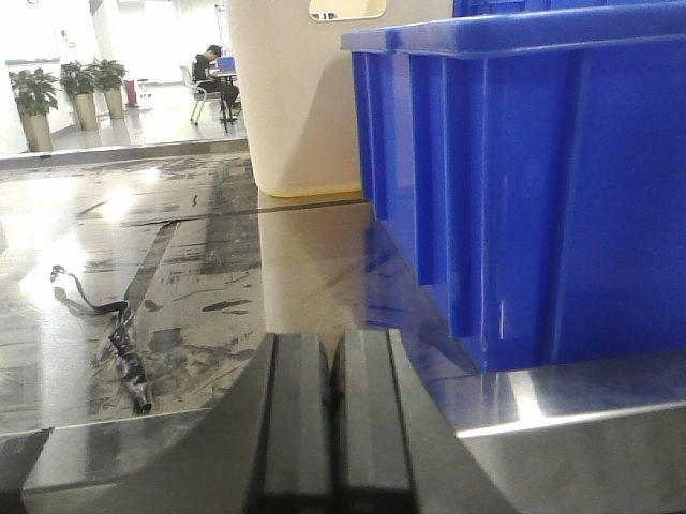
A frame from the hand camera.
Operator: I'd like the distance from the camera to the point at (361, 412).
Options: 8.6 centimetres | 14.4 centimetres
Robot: 8.6 centimetres
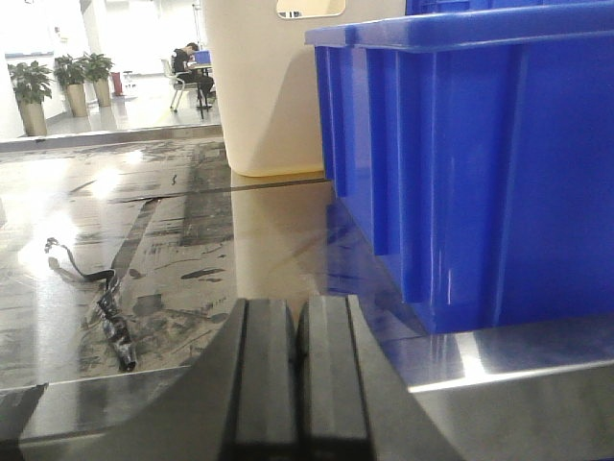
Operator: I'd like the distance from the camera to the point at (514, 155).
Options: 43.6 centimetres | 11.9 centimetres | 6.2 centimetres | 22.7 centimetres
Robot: 22.7 centimetres
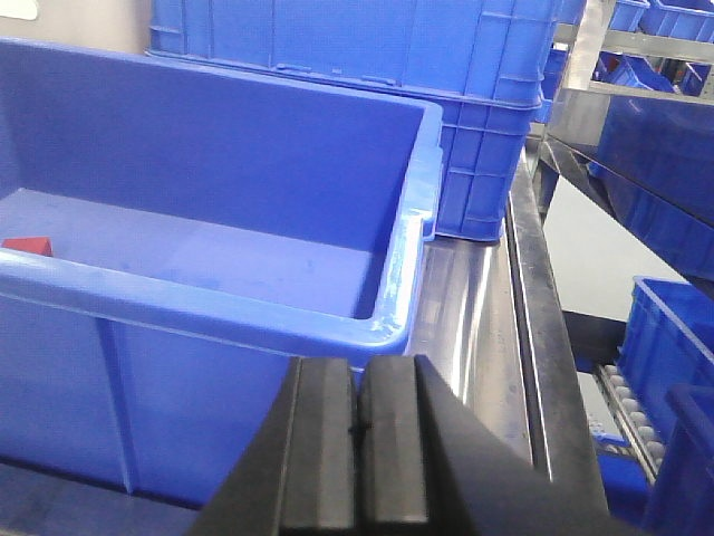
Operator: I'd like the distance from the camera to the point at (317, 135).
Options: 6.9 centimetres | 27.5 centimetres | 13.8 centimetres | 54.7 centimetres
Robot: 54.7 centimetres
